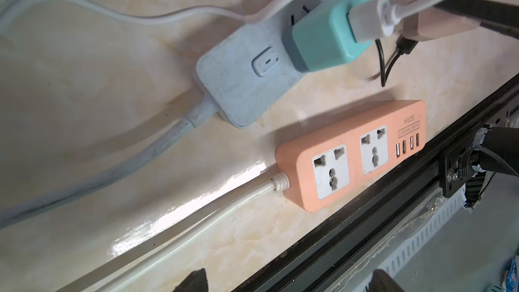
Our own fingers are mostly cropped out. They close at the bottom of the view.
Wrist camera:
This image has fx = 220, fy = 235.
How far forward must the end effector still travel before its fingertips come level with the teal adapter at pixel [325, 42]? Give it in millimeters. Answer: 58mm
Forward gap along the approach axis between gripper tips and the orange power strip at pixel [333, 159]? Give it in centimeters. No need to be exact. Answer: 9cm
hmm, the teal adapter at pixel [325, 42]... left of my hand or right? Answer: Right
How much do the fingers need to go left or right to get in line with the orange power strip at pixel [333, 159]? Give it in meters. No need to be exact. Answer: Right: 0.04m
